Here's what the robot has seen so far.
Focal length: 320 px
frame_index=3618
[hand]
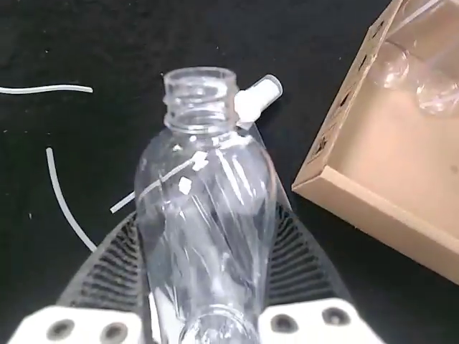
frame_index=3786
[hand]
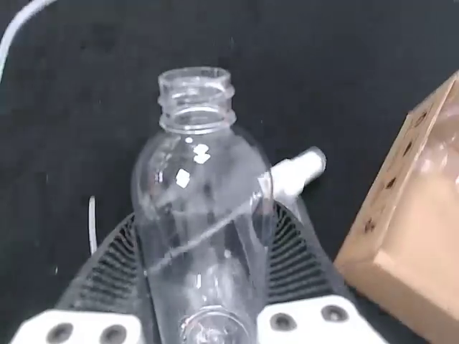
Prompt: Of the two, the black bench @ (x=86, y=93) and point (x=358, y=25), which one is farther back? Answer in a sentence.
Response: That would be point (x=358, y=25).

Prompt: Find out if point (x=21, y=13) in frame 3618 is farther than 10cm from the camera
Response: Yes.

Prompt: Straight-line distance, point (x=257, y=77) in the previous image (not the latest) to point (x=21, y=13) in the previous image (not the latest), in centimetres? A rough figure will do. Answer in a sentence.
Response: They're about 17cm apart.

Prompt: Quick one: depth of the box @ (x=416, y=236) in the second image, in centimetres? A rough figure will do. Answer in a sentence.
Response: The box @ (x=416, y=236) in the second image sits about 22cm away.

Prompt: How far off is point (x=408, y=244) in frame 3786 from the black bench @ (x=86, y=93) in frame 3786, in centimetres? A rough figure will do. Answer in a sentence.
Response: The distance is about 24cm.

